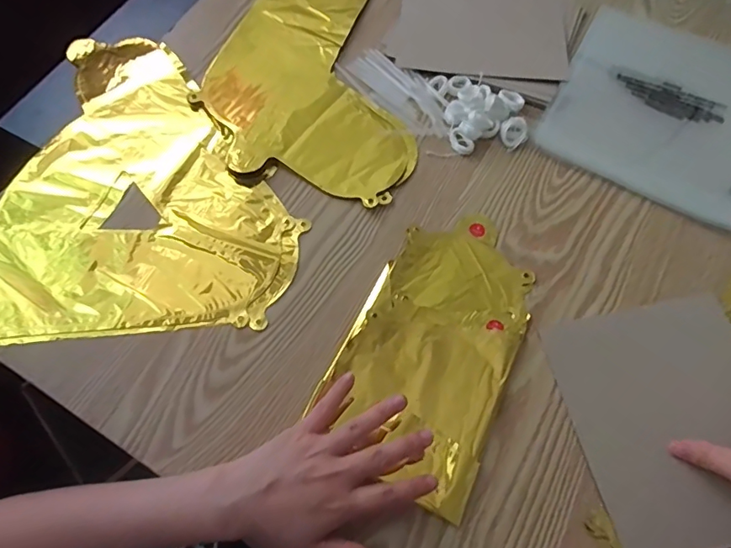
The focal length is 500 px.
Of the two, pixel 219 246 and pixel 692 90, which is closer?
pixel 219 246

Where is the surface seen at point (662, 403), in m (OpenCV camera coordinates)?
(0.333, 0.146, 0.589)

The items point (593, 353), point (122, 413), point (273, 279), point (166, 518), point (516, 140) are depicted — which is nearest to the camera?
point (166, 518)

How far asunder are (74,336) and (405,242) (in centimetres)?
31.6

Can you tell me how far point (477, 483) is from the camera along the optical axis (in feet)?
1.33

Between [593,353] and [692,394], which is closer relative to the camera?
[692,394]

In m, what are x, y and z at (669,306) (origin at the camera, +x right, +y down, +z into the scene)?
(0.356, 0.038, 0.616)

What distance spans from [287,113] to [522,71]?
275 millimetres

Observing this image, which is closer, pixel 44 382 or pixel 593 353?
pixel 44 382

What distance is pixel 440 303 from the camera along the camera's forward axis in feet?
1.52

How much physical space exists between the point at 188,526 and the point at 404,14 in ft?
1.93

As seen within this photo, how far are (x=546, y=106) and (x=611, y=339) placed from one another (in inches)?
11.58

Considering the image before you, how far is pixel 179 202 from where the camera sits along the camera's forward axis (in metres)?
0.49

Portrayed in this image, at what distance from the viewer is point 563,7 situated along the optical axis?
63.5 centimetres

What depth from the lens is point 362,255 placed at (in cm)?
48.3

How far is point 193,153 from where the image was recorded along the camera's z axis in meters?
0.53

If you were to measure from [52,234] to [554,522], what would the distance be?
51.1cm

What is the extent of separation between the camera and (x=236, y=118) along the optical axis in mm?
536

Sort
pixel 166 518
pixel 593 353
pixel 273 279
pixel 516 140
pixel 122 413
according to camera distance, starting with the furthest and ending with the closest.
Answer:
pixel 593 353, pixel 516 140, pixel 273 279, pixel 122 413, pixel 166 518

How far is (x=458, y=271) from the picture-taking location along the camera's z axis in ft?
1.57

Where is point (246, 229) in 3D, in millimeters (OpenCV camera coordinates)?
(-117, -44, 486)

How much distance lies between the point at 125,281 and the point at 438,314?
0.956ft

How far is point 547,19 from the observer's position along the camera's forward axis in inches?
24.54
